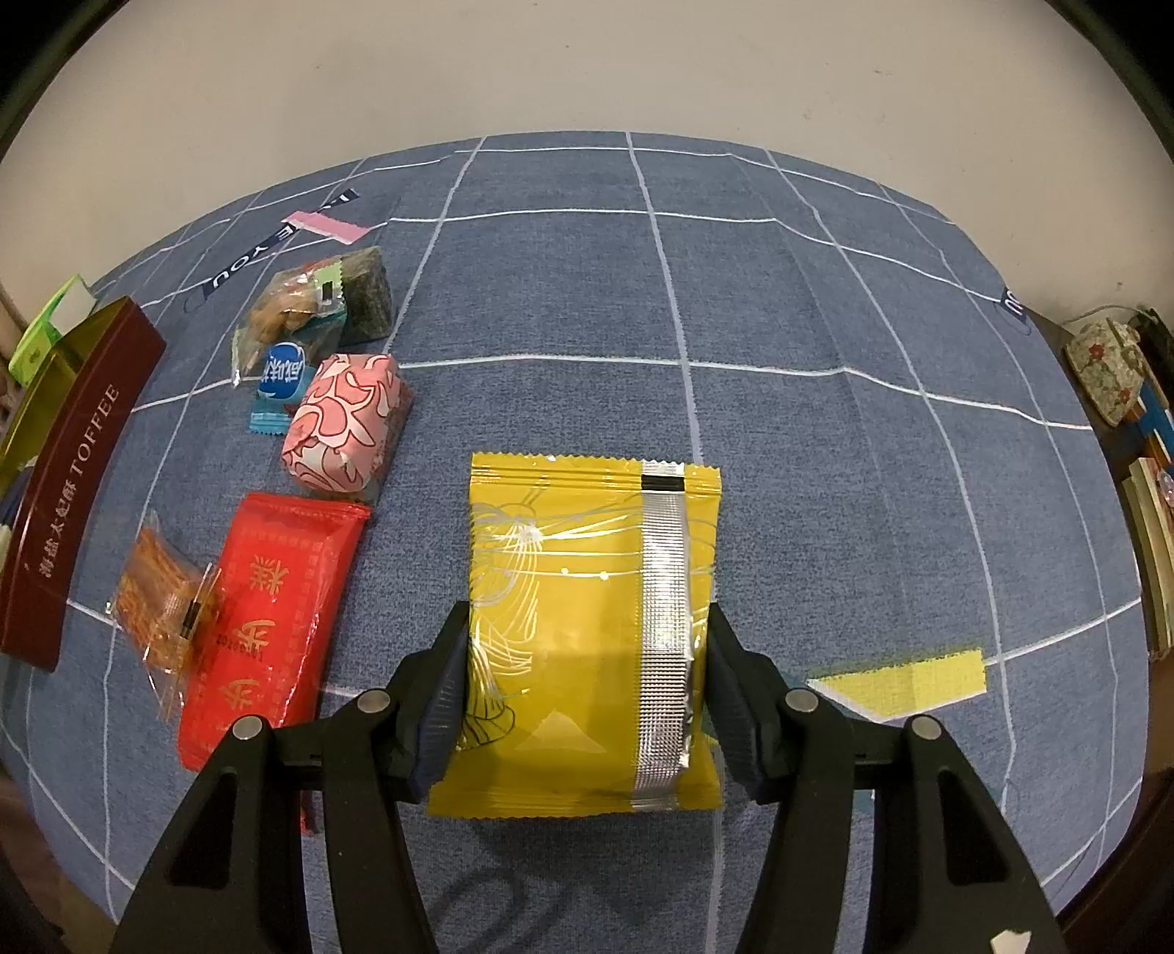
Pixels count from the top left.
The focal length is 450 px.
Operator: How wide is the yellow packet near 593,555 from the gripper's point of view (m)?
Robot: About 0.057 meters, judging by the image.
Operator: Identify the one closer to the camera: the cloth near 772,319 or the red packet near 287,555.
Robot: The red packet sits closer.
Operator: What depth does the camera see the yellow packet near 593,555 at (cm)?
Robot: That's 11.3 centimeters.
